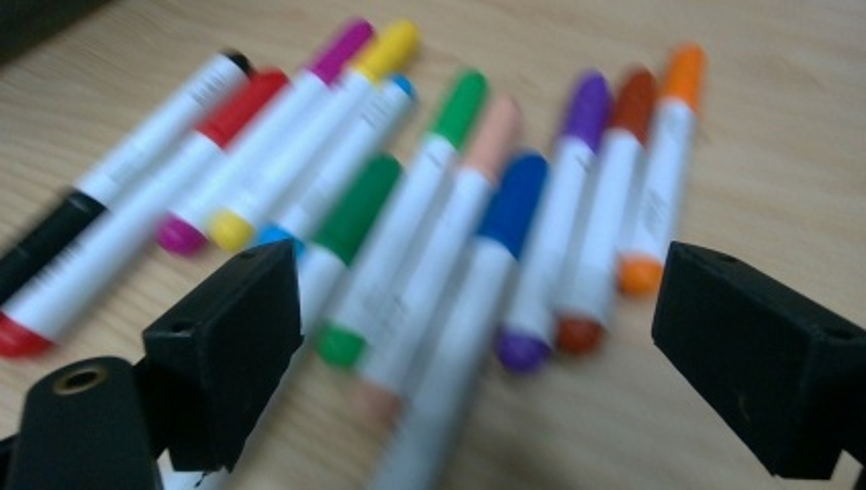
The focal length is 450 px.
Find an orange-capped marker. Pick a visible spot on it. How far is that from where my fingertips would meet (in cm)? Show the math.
Where the fingertips would meet: pixel (467, 270), depth ~ 11.2 cm
Orange-capped marker: pixel (648, 237), depth ~ 14.7 cm
Ahead = object depth - fingertip depth = 14.7 - 11.2 = 3.5 cm
Right of the fingertips ~ 6.3 cm
Down from the fingertips ~ -0.9 cm
Total distance = sqrt(ahead**2 + right**2 + down**2) = sqrt(3.5**2 + 6.3**2 + (-0.9)**2) = 7.3 cm
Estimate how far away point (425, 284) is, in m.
0.136
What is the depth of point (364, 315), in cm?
13.1
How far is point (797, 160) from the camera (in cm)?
18.7
